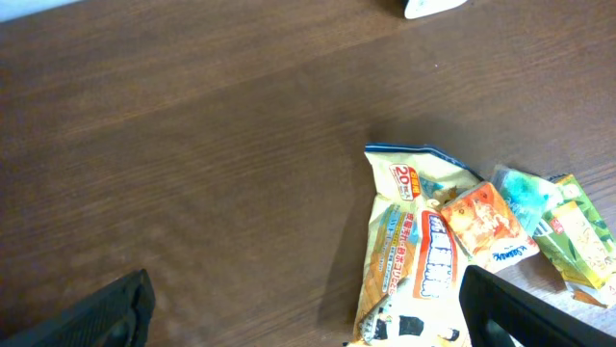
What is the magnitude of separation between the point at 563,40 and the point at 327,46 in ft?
0.99

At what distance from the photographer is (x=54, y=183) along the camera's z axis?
33.2 cm

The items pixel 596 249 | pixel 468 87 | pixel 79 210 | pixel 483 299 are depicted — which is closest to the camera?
pixel 483 299

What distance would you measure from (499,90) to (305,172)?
10.12 inches

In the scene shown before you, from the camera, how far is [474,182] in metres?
0.32

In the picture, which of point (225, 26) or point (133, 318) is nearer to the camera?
point (133, 318)

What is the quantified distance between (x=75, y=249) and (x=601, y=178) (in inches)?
23.90

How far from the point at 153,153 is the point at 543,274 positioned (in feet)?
1.52

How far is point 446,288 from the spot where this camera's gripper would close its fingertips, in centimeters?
24.7

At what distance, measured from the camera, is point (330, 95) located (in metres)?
0.36

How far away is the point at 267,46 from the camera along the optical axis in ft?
1.19

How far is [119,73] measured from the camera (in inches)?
13.69

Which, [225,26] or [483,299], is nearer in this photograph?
[483,299]

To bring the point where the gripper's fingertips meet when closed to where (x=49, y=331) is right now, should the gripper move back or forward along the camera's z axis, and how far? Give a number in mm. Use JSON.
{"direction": "back", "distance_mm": 33}

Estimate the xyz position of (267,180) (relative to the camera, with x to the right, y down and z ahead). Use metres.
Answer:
(-0.047, 0.007, 0.347)

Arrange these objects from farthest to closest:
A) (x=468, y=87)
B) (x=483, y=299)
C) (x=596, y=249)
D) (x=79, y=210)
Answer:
(x=468, y=87)
(x=79, y=210)
(x=596, y=249)
(x=483, y=299)

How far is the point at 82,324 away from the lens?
6.9 centimetres

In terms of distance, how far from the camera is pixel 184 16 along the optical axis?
0.36 m

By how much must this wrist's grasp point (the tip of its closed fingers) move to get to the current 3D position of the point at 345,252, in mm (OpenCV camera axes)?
(40, 52, 250)

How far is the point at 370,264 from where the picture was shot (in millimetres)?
327

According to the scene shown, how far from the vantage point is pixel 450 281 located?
29.2 centimetres

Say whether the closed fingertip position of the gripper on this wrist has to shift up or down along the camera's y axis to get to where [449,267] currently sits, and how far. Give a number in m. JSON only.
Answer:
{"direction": "down", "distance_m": 0.054}

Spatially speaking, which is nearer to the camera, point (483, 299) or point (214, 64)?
point (483, 299)

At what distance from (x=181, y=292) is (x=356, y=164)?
23.5 centimetres

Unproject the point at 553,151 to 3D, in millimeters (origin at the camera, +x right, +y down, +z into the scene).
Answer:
(296, -27, 374)

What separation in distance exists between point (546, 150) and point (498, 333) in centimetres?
38.6

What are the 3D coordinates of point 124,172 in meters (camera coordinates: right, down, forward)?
(-0.202, -0.003, 0.338)
